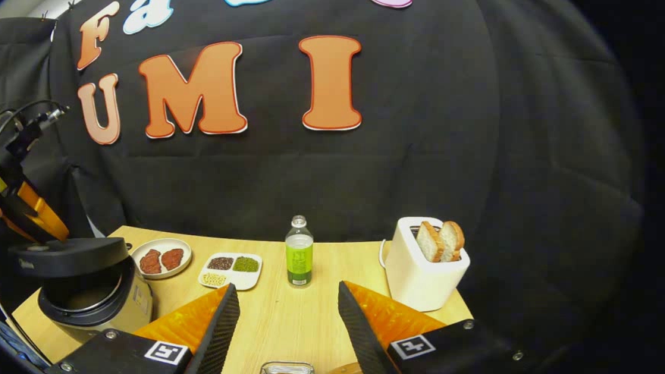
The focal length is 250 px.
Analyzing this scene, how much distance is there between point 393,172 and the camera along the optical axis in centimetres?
70.7

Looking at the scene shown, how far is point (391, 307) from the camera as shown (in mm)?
112

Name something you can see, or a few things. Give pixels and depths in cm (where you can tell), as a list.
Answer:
- rice cooker (98,291)
- white toaster (421,272): 39.1 cm
- table (280,325): 40.7 cm
- green bottle (297,261): 49.1 cm

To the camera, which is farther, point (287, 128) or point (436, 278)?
point (287, 128)

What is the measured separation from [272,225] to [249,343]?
0.452 metres

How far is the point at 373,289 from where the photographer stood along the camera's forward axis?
20.58 inches

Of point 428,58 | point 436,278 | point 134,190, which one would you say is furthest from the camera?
point 134,190

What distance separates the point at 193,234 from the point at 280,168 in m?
0.440

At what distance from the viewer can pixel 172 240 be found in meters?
0.626

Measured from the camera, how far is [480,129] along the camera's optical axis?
664 millimetres

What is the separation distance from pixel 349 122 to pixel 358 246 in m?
0.403

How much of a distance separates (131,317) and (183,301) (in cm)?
18.9

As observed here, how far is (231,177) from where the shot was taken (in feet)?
2.238

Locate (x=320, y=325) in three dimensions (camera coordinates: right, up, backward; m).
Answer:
(-0.008, -0.315, -0.416)

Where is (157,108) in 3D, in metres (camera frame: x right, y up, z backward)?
(-0.527, 0.280, -0.564)

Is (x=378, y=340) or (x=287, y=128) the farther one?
(x=287, y=128)

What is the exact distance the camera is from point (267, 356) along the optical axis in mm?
326

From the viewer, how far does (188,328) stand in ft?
0.259
